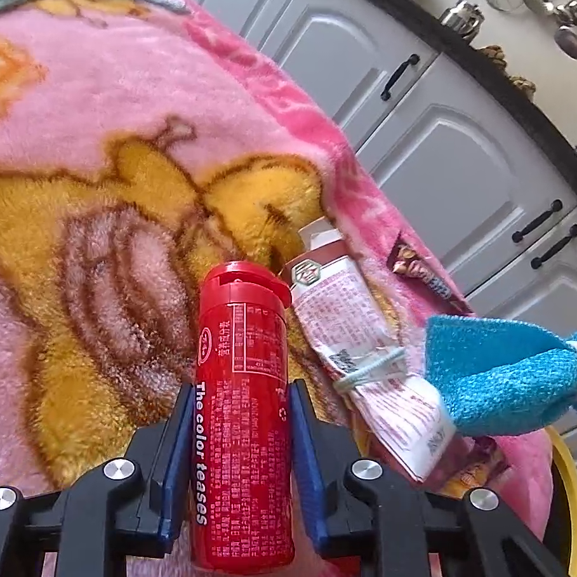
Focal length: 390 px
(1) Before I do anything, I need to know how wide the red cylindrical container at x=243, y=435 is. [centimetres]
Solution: roughly 2.4 cm
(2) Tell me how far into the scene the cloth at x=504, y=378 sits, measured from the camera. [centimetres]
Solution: It's roughly 15.1 cm from the lens.
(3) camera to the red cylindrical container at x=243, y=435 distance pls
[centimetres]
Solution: About 9.4 cm from the camera.
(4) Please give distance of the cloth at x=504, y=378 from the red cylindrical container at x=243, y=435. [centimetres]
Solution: approx 13.7 cm
